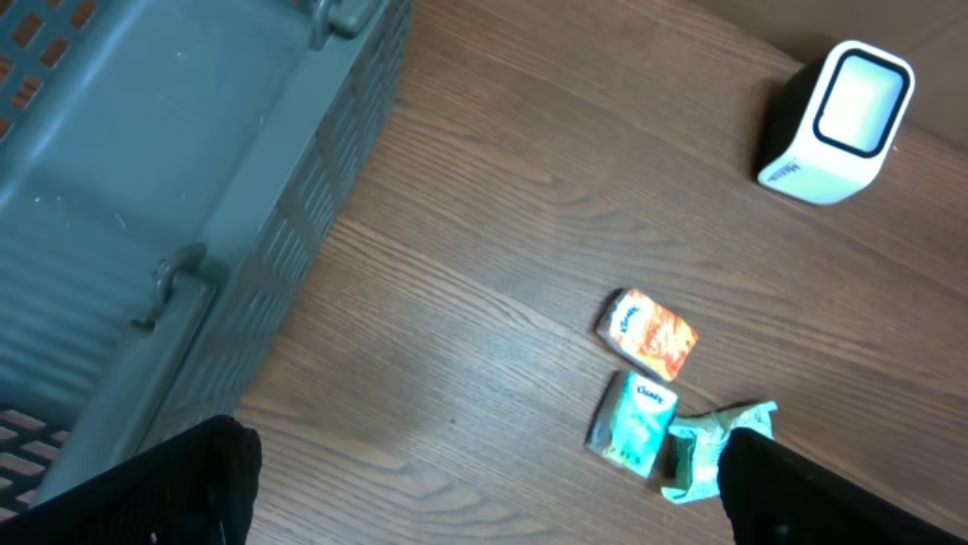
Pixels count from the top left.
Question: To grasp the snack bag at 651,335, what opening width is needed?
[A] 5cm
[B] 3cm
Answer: [A]

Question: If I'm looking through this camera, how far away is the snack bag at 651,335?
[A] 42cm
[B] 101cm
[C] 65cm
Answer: [A]

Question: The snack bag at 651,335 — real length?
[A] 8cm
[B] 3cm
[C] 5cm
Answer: [A]

